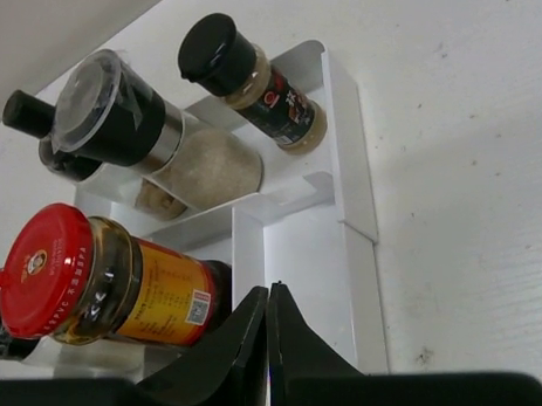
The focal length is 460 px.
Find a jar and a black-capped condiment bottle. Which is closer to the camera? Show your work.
Jar: at (219, 59), depth ≈ 24.4 cm
Black-capped condiment bottle: at (27, 114), depth ≈ 28.6 cm
Compare the depths: 24.4 < 28.6
Closer: jar
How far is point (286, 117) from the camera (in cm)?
29.1
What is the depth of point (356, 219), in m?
0.254
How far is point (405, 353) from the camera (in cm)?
24.4
